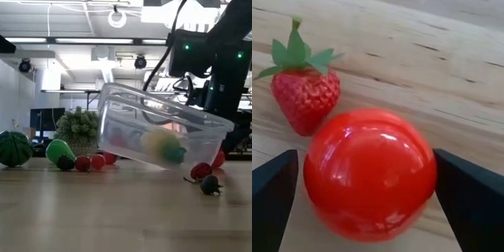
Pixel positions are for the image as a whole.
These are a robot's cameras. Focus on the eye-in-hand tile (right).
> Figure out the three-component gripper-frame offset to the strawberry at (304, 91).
left 2.7 cm; up 3.0 cm; forward 0.3 cm
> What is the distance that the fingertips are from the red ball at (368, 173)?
2.7 cm
